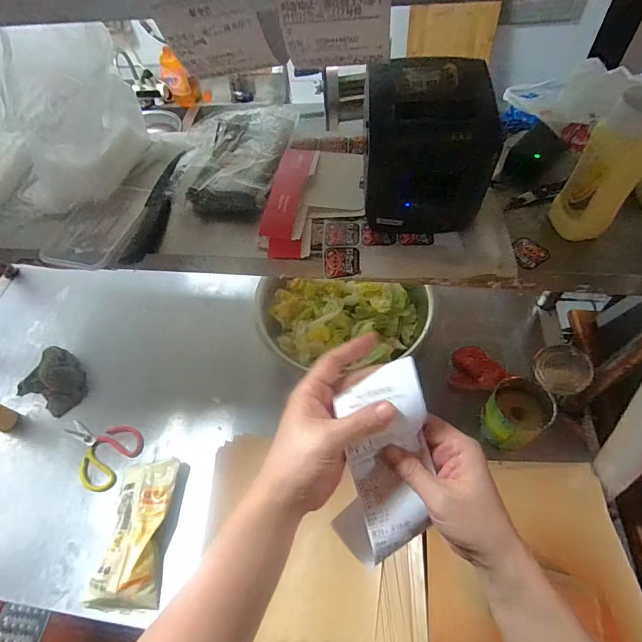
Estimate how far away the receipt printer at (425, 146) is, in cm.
46.7
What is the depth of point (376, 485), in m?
0.345
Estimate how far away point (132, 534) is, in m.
0.670
